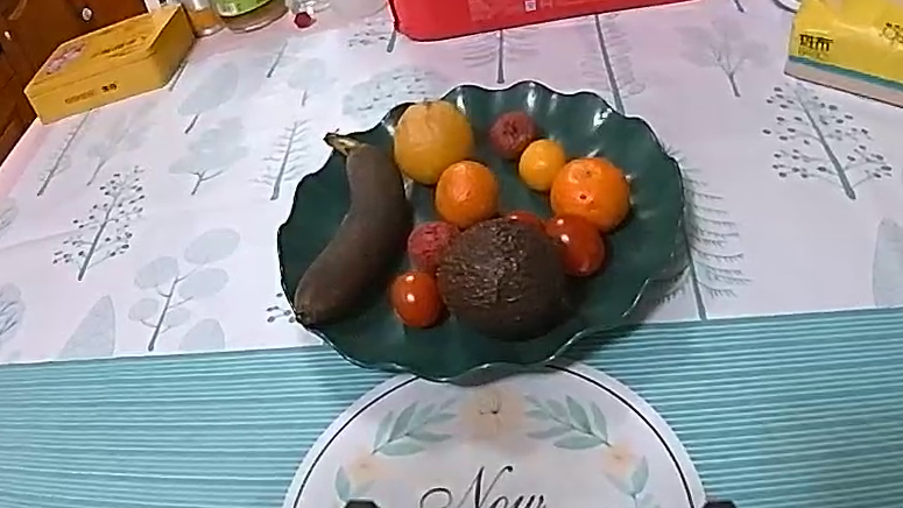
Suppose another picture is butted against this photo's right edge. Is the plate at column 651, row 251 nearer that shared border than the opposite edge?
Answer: Yes.
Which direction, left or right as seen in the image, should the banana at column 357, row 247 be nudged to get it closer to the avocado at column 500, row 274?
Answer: Right.
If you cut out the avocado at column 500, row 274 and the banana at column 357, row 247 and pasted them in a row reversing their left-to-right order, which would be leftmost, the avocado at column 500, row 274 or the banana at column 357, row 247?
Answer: The avocado.
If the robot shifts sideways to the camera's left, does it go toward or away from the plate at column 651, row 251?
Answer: Away from.
